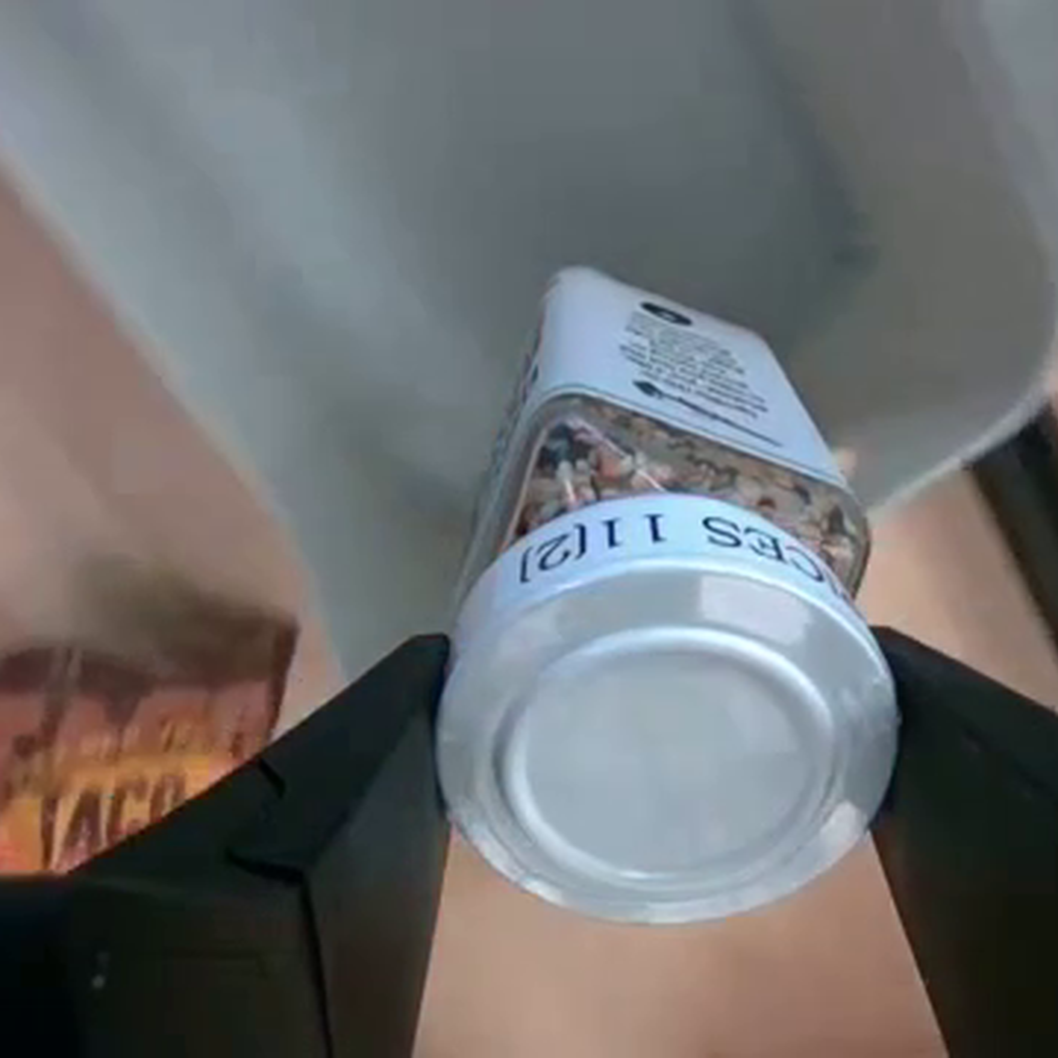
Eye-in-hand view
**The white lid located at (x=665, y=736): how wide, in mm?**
about 43 mm

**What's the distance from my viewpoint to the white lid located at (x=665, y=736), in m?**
about 0.090 m

